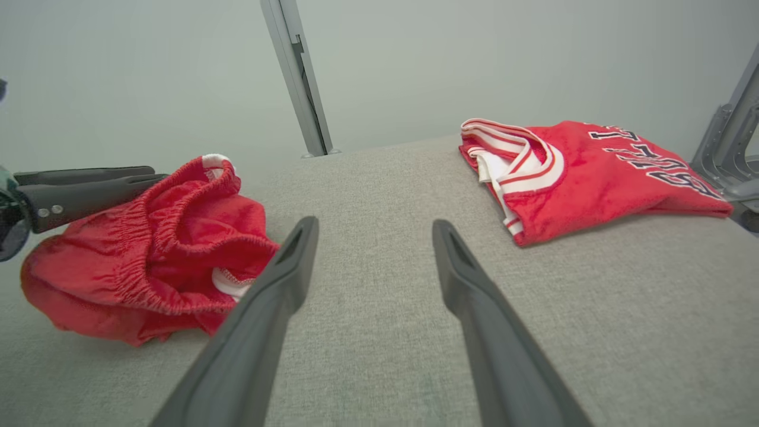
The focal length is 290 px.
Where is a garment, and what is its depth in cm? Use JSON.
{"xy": [573, 174], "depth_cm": 25.5}
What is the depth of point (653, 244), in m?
0.215
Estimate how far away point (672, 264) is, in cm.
20.0
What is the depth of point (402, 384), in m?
0.163
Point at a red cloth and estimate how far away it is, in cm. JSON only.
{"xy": [117, 282], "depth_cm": 15.8}
